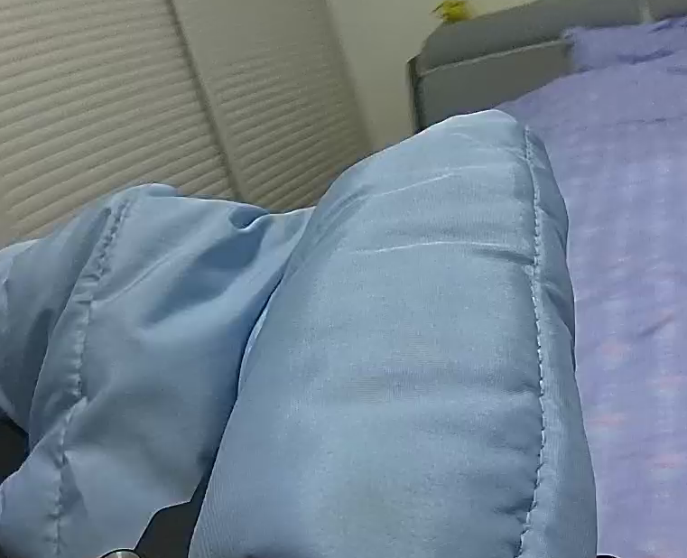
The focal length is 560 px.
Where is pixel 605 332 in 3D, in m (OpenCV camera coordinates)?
(0.225, 0.044, 0.439)

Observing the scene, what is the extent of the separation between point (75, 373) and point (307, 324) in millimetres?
62

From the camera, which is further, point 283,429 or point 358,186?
point 358,186

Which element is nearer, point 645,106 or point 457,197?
point 457,197

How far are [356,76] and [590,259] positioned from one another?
6.642 ft

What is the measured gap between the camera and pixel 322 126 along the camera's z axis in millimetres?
2222

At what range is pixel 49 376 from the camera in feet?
0.380

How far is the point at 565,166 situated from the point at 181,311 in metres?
0.946

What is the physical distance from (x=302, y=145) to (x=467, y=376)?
210.5 centimetres

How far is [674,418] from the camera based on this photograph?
0.301 meters

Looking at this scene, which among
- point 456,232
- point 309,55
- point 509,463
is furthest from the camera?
point 309,55

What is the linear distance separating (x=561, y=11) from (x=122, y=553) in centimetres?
200.8

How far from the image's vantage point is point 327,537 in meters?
0.062

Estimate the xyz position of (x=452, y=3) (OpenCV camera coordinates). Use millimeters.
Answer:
(424, -1100, 1988)

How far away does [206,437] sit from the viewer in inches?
4.39

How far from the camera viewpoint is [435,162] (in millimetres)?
119

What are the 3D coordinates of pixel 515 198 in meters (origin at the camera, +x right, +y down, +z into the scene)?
(0.035, -0.017, 0.109)

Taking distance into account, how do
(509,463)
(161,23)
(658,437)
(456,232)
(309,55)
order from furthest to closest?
1. (309,55)
2. (161,23)
3. (658,437)
4. (456,232)
5. (509,463)

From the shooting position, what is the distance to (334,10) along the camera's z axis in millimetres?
2280

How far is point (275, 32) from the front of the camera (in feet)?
6.590

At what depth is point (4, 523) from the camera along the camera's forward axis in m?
0.107

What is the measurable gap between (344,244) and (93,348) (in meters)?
0.062

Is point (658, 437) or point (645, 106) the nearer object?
point (658, 437)
